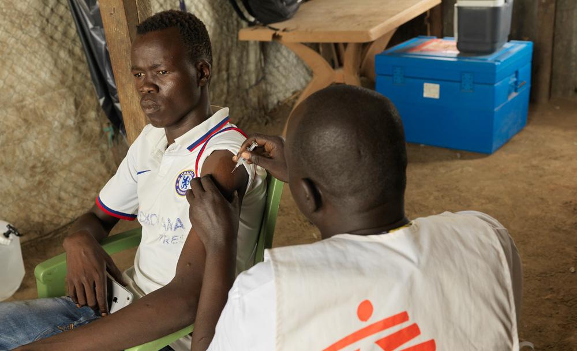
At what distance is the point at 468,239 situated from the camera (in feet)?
3.40

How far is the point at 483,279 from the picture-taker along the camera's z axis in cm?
101

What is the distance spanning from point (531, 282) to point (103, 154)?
2431mm

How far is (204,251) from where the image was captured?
1.39 meters

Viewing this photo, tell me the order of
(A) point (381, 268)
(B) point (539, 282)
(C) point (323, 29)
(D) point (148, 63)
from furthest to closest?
(C) point (323, 29) > (B) point (539, 282) > (D) point (148, 63) > (A) point (381, 268)

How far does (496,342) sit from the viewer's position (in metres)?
1.02

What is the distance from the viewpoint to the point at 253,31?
3889 mm

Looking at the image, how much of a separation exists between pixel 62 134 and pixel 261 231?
6.64ft

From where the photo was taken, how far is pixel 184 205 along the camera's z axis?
1497 mm

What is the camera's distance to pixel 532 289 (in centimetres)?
257

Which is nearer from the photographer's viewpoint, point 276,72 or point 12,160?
point 12,160

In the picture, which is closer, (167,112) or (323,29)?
(167,112)

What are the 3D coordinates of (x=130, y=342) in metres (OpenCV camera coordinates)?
(-0.36, 0.38, 1.35)

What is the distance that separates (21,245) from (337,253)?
2.77 m

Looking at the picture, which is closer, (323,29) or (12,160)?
(12,160)

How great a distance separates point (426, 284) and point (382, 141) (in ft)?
0.79

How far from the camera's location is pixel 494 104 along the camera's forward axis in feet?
12.6

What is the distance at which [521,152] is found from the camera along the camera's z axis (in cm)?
400

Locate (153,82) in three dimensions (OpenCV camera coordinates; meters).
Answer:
(-0.36, -0.25, 1.59)

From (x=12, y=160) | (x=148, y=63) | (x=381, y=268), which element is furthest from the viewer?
(x=12, y=160)

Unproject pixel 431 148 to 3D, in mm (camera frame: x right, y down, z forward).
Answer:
(1017, -194, 4207)

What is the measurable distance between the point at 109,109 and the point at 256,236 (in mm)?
2018

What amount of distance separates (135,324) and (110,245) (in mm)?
516
